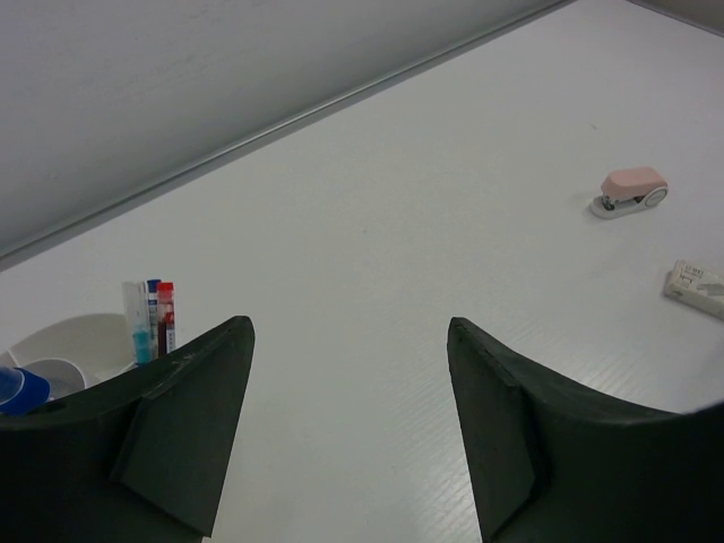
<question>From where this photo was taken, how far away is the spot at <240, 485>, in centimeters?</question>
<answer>30.7 centimeters</answer>
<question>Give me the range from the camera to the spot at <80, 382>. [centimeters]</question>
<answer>23.5 centimeters</answer>
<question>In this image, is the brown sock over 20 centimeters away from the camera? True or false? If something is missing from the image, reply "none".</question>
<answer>none</answer>
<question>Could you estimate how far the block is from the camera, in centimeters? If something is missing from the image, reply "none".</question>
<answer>35.2 centimeters</answer>
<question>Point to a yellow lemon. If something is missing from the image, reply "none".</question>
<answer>none</answer>
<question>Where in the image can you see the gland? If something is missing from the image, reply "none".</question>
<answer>none</answer>
